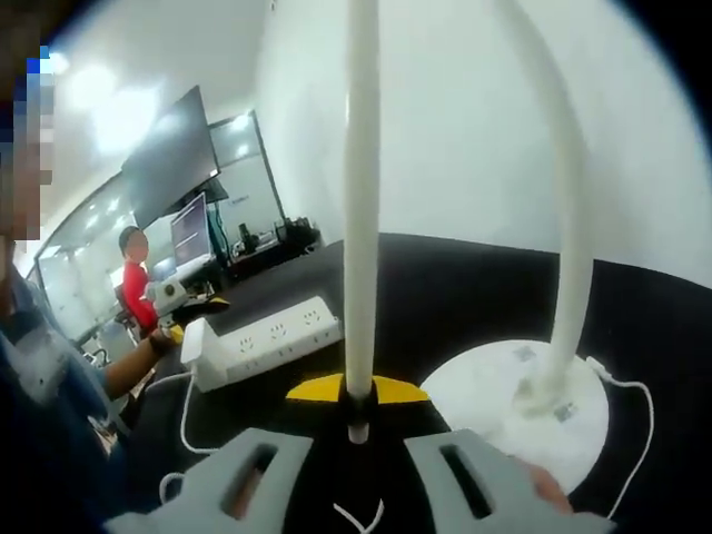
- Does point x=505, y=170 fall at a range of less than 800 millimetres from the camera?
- Yes.
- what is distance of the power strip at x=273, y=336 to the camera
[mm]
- ~259 millimetres.
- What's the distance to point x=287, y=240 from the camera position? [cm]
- ~145.5 centimetres.
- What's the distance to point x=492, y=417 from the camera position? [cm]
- ~10.5 centimetres.
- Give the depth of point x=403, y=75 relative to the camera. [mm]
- ~418 millimetres.
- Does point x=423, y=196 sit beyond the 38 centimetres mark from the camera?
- Yes.
